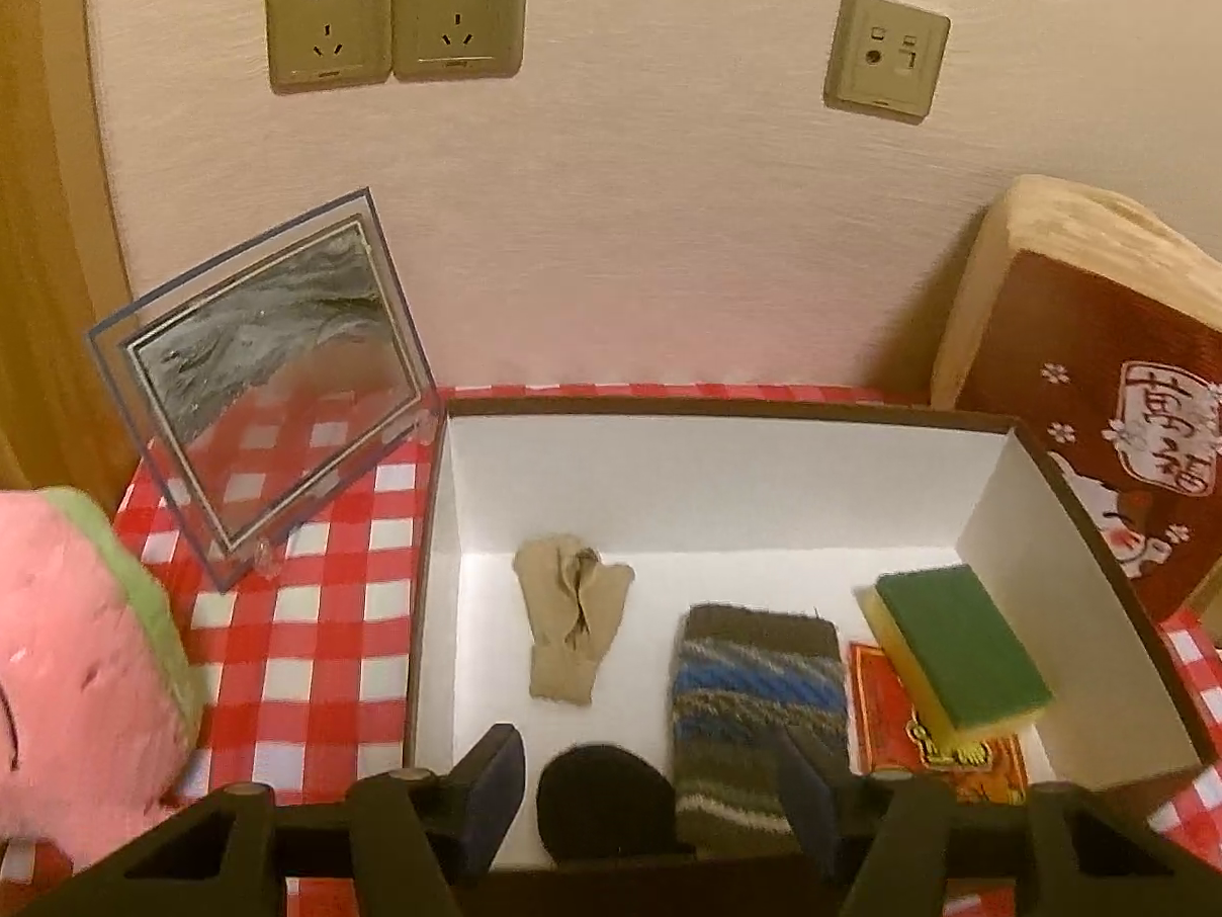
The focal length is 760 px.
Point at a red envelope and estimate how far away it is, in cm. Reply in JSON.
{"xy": [977, 764], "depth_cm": 38.0}
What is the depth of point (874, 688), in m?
0.416
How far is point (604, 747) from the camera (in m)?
0.367
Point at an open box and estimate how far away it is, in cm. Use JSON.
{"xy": [733, 415], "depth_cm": 40.1}
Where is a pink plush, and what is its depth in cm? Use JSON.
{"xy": [16, 663], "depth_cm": 21.3}
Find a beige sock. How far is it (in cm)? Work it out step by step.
Pixel: (566, 616)
Opposite edges: (536, 699), (581, 540)
Size in pixels = √((581 - 536)² + (699 - 540)²) = 165 px
Physical size ≈ 9.4 cm
Distance from the camera = focal length · physical size / size in pixels = 760 · 9.4 / 165 = 43.3 cm
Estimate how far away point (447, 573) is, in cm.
37.1
